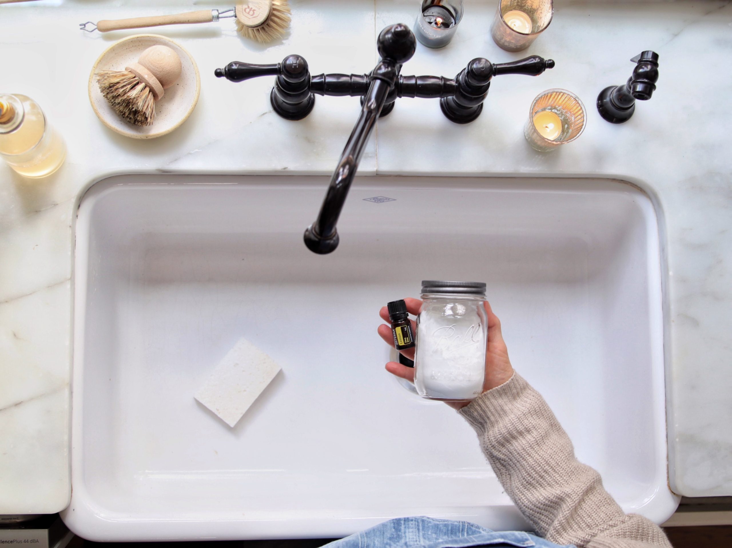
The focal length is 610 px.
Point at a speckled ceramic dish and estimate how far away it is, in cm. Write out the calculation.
Position in the image: (166, 104)
Endpoints: (91, 68), (194, 106)
Size in pixels = sqrt((194 - 91)^2 + (106 - 68)^2) = 110 px
Actual size ≈ 13.5 cm
Depth = focal length * actual size / size in pixels = 610 * 13.5 / 110 = 74.9 cm
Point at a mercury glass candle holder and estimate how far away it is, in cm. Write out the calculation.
Position in the image: (554, 120)
Endpoints: (531, 144), (576, 96)
Size in pixels = sqrt((576 - 531)^2 + (144 - 96)^2) = 66 px
Actual size ≈ 8.5 cm
Depth = focal length * actual size / size in pixels = 610 * 8.5 / 66 = 78.6 cm
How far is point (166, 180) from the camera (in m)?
0.780
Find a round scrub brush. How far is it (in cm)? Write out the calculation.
Position in the image: (140, 84)
Endpoints: (113, 108), (176, 53)
Size in pixels = sqrt((176 - 113)^2 + (108 - 53)^2) = 84 px
Actual size ≈ 10.0 cm
Depth = focal length * actual size / size in pixels = 610 * 10.0 / 84 = 72.6 cm
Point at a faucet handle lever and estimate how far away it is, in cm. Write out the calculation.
Position in the image: (246, 71)
Endpoints: (214, 73), (280, 68)
Size in pixels = sqrt((280 - 214)^2 + (73 - 68)^2) = 66 px
Actual size ≈ 7.5 cm
Depth = focal length * actual size / size in pixels = 610 * 7.5 / 66 = 69.3 cm
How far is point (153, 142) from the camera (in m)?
0.759
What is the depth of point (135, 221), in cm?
83.9
